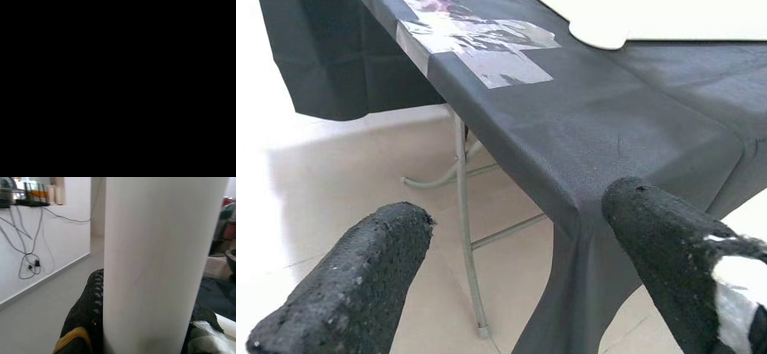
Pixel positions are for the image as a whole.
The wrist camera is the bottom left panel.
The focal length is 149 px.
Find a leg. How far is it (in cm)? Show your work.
Position in the image: (159, 265)
Opposite edges: (103, 263), (204, 266)
Size in pixels = √((204 - 103)² + (266 - 263)²) = 101 px
Actual size ≈ 4.2 cm
Distance = focal length × actual size / size in pixels = 149 × 4.2 / 101 = 6.2 cm
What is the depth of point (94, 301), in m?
0.065
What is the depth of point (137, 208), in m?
0.053
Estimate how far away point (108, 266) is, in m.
0.063
